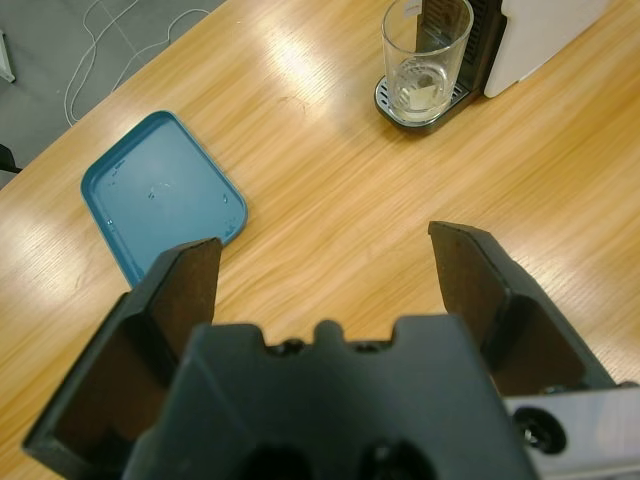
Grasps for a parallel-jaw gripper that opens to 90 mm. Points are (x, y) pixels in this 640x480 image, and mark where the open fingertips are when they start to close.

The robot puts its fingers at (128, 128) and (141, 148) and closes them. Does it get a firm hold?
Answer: Yes

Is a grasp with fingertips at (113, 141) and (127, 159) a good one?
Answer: Yes

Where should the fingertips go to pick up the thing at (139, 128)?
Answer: [[123, 131], [141, 148]]

